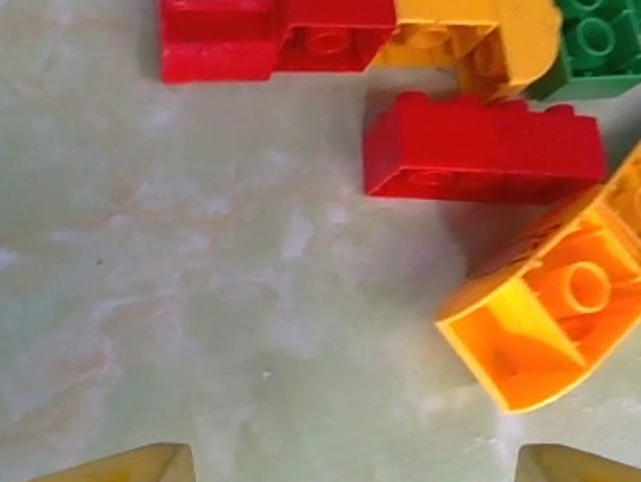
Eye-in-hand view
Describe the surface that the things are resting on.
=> A pale greenish, marbled surface
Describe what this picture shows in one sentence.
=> Red, orange-yellow and green plastic toy bricks lie on a pale, marbled surface, with the tips of two yellowish gripper fingers at the bottom edge.
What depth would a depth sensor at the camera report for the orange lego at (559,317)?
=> 0.199 m
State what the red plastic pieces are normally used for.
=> They are toy bricks used for building things by snapping them together.
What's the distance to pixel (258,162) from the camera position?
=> 0.220 m
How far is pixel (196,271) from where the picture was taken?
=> 0.210 m
